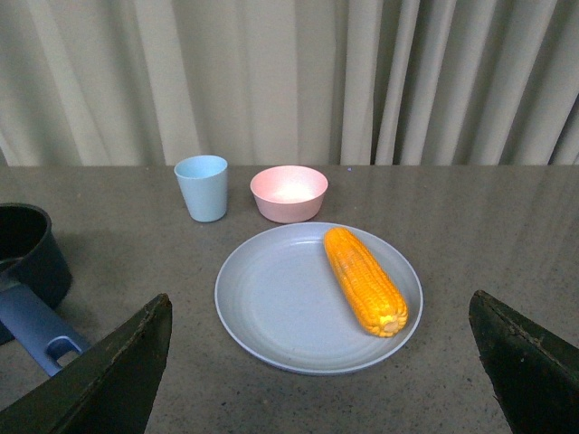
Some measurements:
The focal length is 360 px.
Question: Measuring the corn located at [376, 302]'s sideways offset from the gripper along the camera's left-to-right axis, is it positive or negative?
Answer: positive

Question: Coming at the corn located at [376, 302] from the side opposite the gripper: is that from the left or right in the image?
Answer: right

